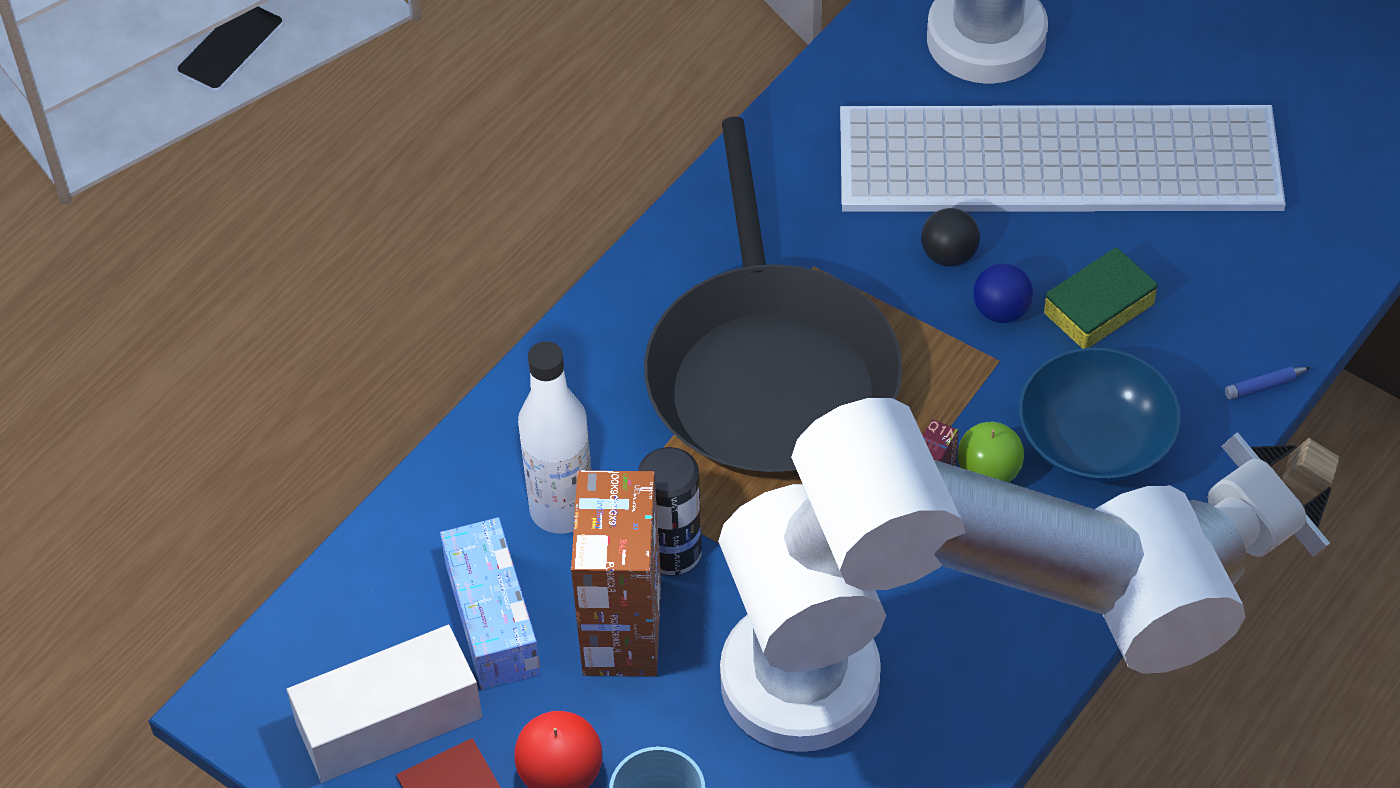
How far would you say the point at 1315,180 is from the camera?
2806 millimetres

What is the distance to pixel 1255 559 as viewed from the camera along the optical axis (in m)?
3.313

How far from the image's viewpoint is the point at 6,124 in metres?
3.756

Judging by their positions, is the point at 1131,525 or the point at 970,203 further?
the point at 970,203

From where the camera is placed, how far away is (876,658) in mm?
2455

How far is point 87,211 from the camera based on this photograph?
3.664m

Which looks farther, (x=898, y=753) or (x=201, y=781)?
(x=201, y=781)

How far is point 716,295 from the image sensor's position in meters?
2.698

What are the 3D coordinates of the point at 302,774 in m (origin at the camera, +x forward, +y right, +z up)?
(2.439, -0.342, -0.328)

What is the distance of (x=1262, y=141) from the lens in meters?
2.815

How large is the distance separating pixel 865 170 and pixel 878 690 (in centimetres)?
59.0

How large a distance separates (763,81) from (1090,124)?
39.29 inches

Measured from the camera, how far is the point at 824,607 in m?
2.275

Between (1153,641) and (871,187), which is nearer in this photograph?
(1153,641)

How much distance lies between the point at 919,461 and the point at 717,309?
0.504 m

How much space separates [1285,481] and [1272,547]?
0.097m

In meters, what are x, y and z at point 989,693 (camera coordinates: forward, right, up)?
(2.471, 0.253, -0.261)
